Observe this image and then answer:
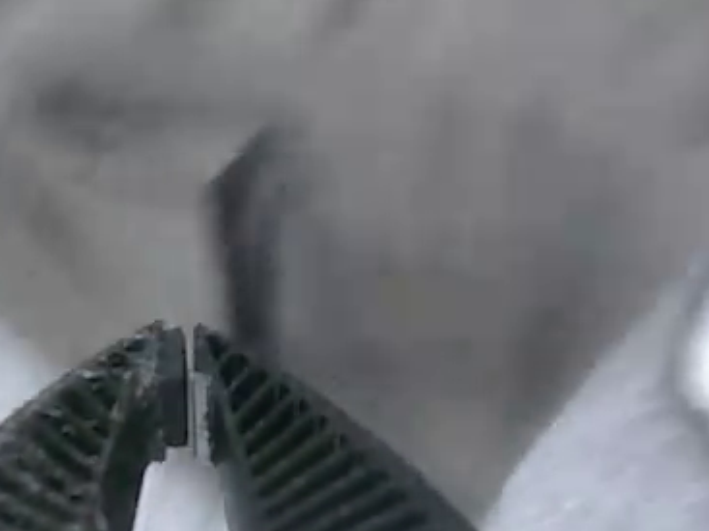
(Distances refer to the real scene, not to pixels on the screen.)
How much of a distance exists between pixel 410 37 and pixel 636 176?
5.3cm

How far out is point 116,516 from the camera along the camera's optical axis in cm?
10.2

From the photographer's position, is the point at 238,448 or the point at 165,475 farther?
the point at 165,475

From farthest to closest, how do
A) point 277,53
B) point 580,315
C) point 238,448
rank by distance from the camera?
1. point 580,315
2. point 277,53
3. point 238,448

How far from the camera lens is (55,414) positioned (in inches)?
4.17

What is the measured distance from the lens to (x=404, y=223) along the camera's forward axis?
17.4 cm

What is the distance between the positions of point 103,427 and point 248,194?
0.232 feet

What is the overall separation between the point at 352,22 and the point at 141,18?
0.127 ft

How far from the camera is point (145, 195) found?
16.5 cm

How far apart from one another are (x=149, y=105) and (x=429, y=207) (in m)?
0.06

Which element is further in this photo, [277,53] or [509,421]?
[509,421]

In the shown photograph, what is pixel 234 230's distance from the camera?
169 millimetres

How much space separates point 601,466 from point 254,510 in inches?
4.68

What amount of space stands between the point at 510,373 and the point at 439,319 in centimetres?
1.9

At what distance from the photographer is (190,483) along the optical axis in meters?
0.18

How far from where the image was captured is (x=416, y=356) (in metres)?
0.18

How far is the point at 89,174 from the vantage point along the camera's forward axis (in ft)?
0.53

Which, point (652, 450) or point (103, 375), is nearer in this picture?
point (103, 375)

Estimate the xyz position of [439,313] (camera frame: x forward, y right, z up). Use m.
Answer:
(0.181, 0.017, -0.010)

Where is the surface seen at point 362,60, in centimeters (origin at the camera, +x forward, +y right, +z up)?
(16.4, 0.1, 3.8)

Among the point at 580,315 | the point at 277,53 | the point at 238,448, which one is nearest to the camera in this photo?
the point at 238,448

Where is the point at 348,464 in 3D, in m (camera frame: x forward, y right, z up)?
(0.103, -0.001, -0.023)

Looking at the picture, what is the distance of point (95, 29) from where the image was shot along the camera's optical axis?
0.508 ft
